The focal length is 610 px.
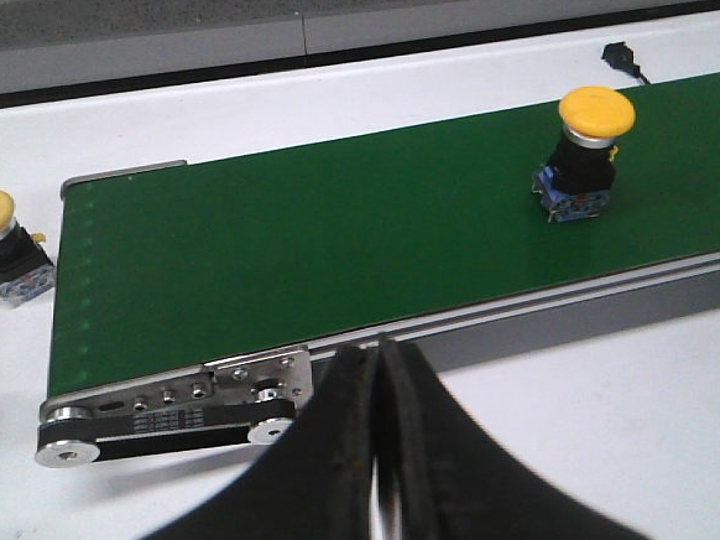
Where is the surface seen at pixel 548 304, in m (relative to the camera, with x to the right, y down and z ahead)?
(0.108, 0.019, 0.348)

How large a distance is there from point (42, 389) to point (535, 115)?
0.37 metres

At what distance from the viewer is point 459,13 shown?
0.57m

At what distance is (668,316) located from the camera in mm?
404

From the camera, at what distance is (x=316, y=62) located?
580 mm

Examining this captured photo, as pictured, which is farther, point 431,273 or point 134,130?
point 134,130

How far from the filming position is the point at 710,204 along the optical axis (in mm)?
372

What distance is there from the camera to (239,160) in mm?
405

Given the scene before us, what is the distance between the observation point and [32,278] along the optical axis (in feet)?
1.36

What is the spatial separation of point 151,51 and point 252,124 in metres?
0.11

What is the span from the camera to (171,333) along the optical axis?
325mm

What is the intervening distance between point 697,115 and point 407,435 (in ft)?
1.42

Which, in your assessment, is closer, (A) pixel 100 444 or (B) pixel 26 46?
(A) pixel 100 444

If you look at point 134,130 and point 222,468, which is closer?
point 222,468

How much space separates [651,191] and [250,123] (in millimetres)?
326

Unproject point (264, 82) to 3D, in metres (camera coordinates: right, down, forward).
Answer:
(-0.089, -0.174, 0.564)

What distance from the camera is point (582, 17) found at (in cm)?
60.9

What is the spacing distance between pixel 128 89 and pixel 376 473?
535 millimetres

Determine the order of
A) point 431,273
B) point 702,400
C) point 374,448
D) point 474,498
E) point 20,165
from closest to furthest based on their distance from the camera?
point 474,498
point 374,448
point 431,273
point 702,400
point 20,165

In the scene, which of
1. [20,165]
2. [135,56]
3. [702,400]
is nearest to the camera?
[702,400]

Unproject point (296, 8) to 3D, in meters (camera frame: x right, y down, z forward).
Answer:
(-0.056, -0.229, 0.530)

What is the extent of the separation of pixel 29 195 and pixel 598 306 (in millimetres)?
424

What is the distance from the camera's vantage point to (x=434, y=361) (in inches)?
14.80
